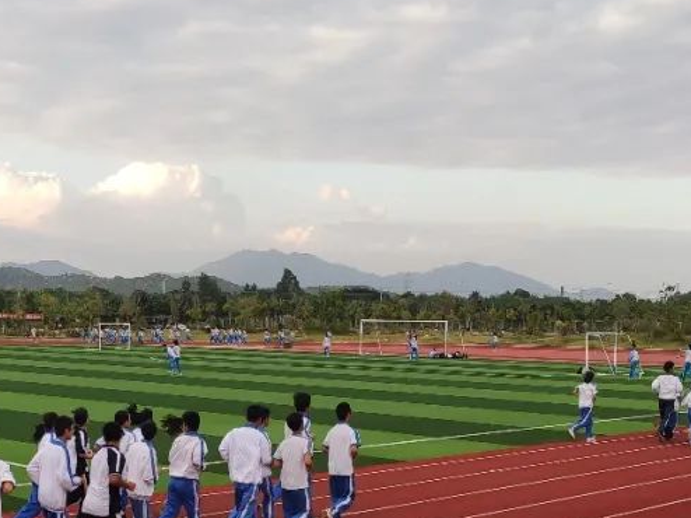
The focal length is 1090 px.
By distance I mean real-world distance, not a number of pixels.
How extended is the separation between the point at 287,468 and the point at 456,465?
790cm

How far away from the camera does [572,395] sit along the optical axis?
36.5 meters

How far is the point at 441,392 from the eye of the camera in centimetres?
3627

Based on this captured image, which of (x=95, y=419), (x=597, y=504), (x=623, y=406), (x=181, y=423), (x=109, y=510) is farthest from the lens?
(x=623, y=406)

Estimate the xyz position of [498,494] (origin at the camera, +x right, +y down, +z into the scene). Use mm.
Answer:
(2339, 3627, 16788)

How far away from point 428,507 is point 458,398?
1882 cm

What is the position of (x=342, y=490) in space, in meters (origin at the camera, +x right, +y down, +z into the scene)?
(-0.04, 2.92, 13.59)

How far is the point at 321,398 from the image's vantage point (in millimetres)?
33278

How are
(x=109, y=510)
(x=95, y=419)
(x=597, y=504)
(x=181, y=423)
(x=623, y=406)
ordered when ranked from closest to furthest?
(x=109, y=510), (x=181, y=423), (x=597, y=504), (x=95, y=419), (x=623, y=406)

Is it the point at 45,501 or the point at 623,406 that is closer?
the point at 45,501

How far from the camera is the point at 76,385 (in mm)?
36528

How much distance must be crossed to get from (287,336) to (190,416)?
66.4m

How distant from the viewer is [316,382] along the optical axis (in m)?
40.3

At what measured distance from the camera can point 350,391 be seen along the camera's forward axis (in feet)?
119

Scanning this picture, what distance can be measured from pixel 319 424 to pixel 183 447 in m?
14.8

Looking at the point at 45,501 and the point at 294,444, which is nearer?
the point at 45,501

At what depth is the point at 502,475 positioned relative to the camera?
1887 centimetres

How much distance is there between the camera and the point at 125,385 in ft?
121

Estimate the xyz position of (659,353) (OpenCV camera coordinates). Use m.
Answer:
(20.51, 6.37, 74.18)

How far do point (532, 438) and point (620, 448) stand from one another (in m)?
2.11

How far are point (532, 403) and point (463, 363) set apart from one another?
22573 millimetres

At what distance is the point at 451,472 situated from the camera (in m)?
19.1

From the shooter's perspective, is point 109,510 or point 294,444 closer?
point 109,510
